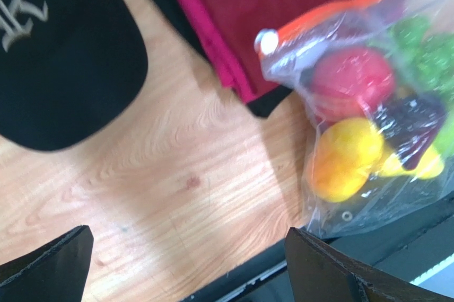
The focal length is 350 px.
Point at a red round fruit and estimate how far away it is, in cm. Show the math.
Position in the image: (354, 77)
Endpoints: (310, 88), (394, 77)
Size in pixels = √((394 - 310)² + (88 - 77)²) = 85 px
Real size ≈ 7.8 cm
Distance = focal length × real size / size in pixels = 350 × 7.8 / 85 = 32.1 cm
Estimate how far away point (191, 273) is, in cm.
39.4
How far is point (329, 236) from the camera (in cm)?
39.7
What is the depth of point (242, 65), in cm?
31.5
